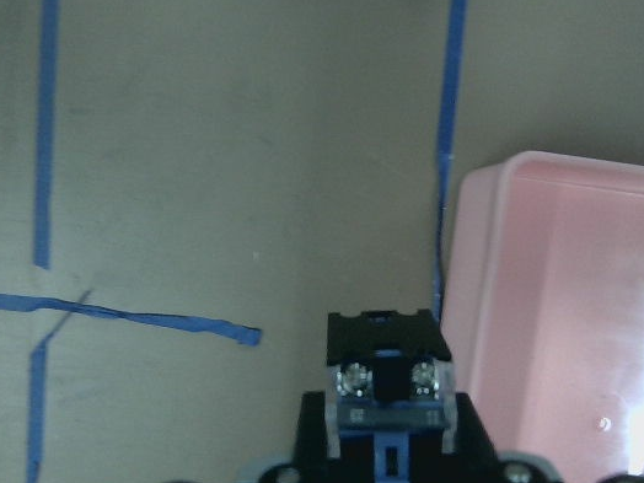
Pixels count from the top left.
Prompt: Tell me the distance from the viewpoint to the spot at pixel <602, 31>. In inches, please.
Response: approximately 13.1 in

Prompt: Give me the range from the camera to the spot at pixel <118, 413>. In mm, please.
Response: approximately 363 mm

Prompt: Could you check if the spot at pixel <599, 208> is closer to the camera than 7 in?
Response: no

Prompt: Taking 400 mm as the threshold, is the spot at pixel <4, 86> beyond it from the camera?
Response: no

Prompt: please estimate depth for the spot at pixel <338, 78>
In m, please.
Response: approximately 0.336 m

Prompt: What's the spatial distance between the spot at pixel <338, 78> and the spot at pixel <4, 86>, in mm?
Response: approximately 194 mm

